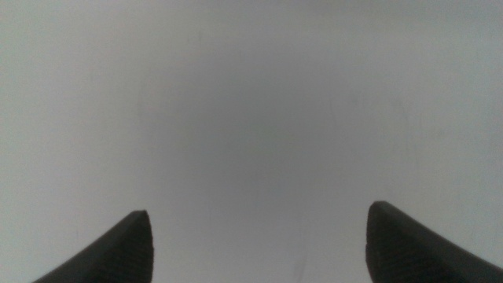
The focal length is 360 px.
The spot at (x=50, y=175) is 0cm above the work surface.
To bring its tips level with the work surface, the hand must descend 17cm.
